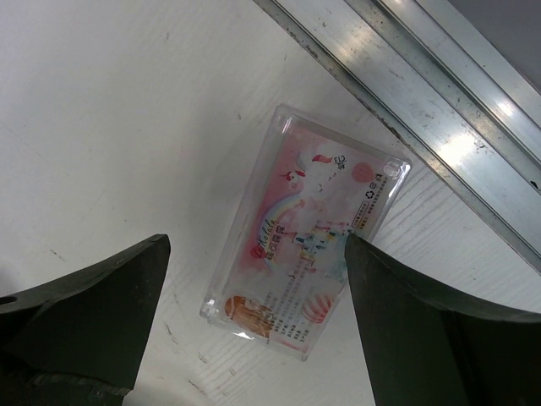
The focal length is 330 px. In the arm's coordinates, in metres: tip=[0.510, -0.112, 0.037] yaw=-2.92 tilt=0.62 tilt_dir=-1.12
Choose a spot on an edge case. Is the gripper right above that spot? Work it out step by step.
Edge case: at (309, 228)
Going straight down, the gripper lands at: (261, 236)
Offset right in the image ≈ 0.023 m
Offset up in the image ≈ 0.006 m
Image right, in the arm's axes = (cos(yaw), sin(yaw)) = (cos(-2.92), sin(-2.92)) = (-0.976, -0.220)
Image up, in the arm's axes = (-sin(yaw), cos(yaw)) = (0.220, -0.976)
Move = offset right * image right + offset up * image up = 0.023 * (-0.976, -0.220) + 0.006 * (0.220, -0.976) = (-0.021, -0.011) m
Goal = tip + move = (0.510, -0.112) + (-0.021, -0.011) = (0.489, -0.123) m
Distance to move = sqrt((-0.021)^2 + (-0.011)^2) = 0.024 m
Lined up (within 0.02 m)? 0.024 >= 0.02, so no
